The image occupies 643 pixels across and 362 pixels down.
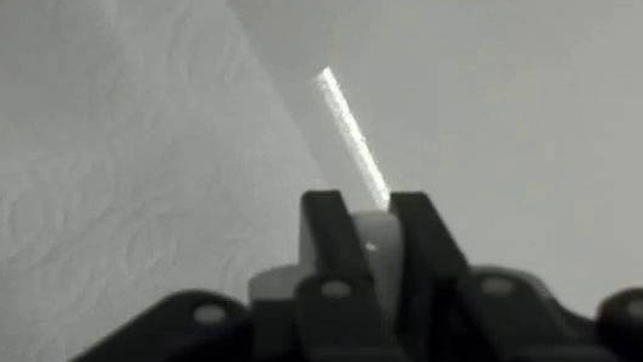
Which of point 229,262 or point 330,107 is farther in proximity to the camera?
point 229,262

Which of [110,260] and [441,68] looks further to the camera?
[110,260]

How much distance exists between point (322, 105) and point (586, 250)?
103 mm

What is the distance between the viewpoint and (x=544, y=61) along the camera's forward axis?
26.1 cm

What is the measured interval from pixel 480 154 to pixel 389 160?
2.7 centimetres

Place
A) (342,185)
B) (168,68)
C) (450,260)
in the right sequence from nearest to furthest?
1. (450,260)
2. (168,68)
3. (342,185)

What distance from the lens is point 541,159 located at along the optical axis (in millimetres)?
280

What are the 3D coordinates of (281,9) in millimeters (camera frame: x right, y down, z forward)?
(-11, -47, 242)

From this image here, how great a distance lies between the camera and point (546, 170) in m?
0.282

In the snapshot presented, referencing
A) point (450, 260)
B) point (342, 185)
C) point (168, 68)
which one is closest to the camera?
point (450, 260)

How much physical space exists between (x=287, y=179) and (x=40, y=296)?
3.63 inches

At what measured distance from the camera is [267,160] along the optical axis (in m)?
0.269

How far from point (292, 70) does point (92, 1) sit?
5.9cm

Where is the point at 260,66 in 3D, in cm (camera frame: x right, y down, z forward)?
(-1.7, -3.2, 25.1)

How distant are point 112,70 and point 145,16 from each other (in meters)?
0.019

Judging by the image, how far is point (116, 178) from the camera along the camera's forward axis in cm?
26.6

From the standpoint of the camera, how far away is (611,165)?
0.284 metres

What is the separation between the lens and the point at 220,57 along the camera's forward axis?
0.248 meters

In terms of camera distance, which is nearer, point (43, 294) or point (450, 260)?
point (450, 260)

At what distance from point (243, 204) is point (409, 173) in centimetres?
5.1

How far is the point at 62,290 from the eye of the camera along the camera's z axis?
289mm

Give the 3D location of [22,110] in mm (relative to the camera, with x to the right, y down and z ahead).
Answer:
(-86, -20, 249)

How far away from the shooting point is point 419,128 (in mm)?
269
